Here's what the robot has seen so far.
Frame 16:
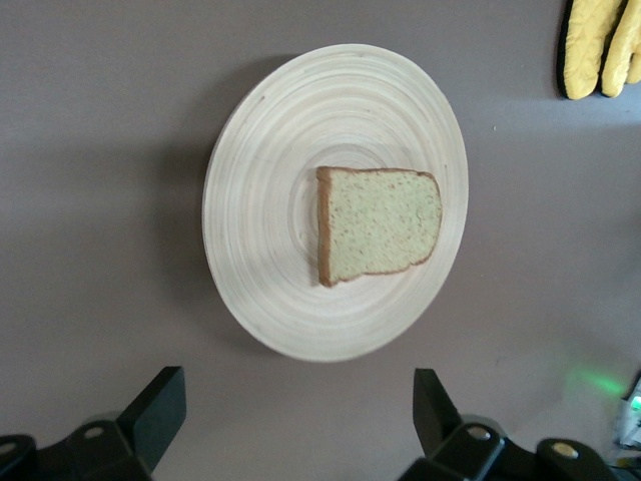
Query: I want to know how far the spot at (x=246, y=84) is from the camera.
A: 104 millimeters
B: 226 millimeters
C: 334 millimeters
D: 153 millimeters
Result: C
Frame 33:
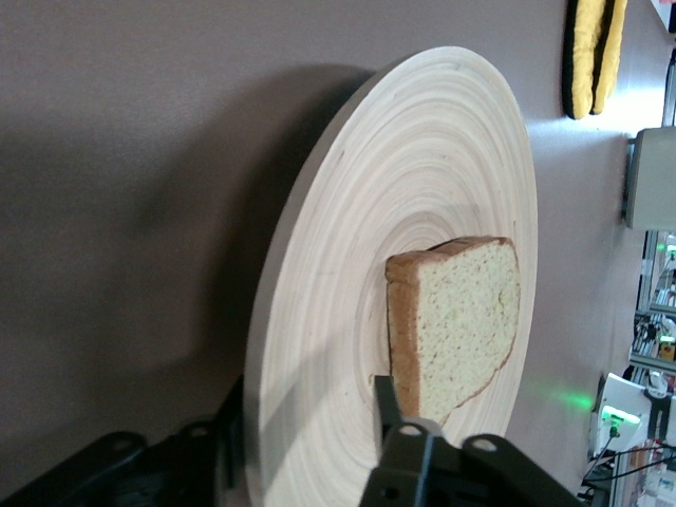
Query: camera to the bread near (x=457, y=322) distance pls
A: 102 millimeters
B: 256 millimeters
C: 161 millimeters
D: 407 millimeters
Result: B
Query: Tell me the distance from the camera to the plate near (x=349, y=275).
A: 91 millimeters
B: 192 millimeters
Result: B
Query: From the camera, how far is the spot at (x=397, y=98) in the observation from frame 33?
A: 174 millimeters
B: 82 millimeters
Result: A
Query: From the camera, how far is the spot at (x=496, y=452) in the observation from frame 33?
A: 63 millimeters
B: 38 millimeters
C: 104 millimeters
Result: C
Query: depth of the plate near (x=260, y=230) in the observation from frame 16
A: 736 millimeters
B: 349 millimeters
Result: B
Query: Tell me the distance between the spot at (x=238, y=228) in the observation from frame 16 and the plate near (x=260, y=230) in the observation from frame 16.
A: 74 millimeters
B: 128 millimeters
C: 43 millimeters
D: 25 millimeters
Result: D
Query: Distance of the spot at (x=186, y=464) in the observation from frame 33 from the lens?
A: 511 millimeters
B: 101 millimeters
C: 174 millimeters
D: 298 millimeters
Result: B
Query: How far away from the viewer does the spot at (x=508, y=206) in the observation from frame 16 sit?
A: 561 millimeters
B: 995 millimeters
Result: A
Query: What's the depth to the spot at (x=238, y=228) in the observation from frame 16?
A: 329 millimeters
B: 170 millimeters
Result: A
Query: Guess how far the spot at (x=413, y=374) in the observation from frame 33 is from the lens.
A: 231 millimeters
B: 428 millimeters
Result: A
